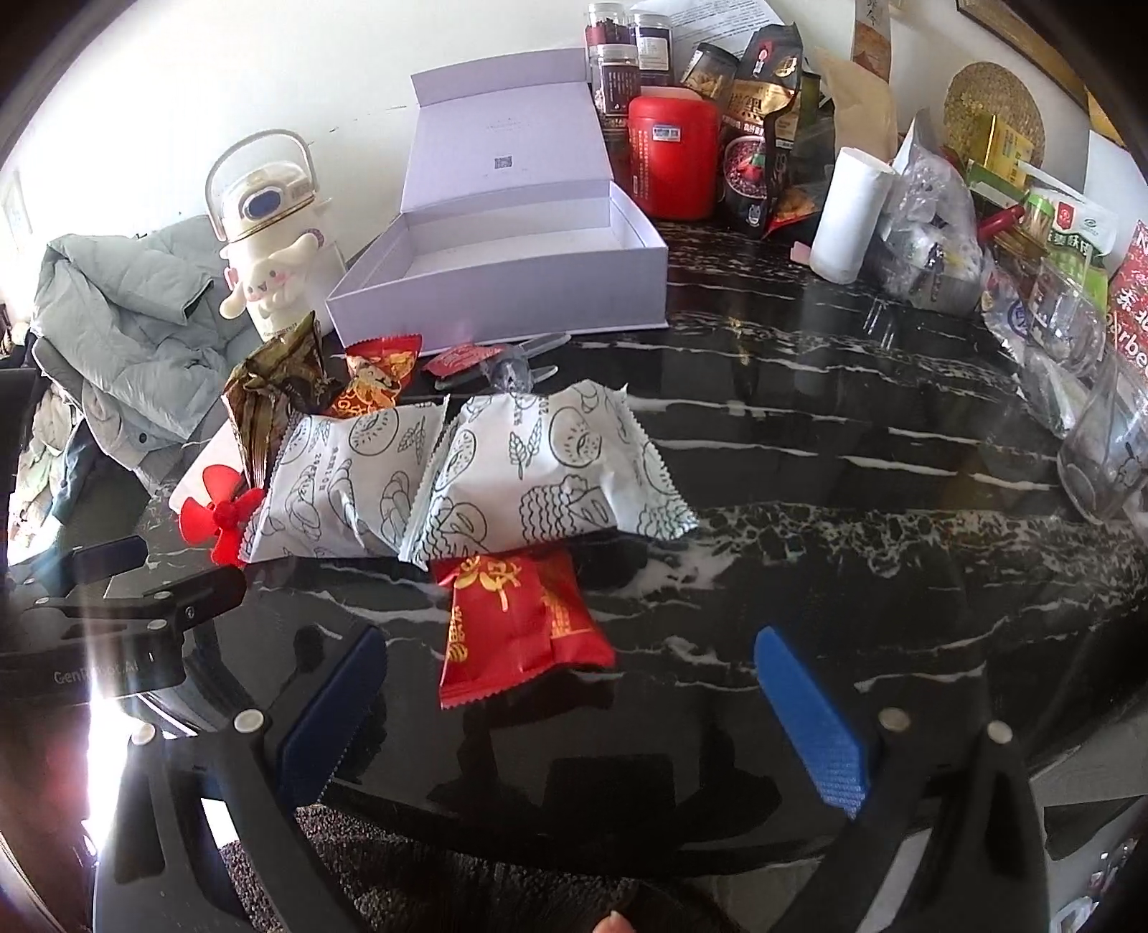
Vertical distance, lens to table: 15.8 cm
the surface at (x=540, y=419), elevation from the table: 4.9 cm
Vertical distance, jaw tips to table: 3.3 cm
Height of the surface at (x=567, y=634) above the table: 3.3 cm
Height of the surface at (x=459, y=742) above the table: 0.0 cm
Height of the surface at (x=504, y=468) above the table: 4.4 cm
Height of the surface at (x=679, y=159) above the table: 8.1 cm
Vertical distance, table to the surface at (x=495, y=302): 3.3 cm
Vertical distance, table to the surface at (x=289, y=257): 9.1 cm
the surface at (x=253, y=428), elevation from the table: 4.5 cm
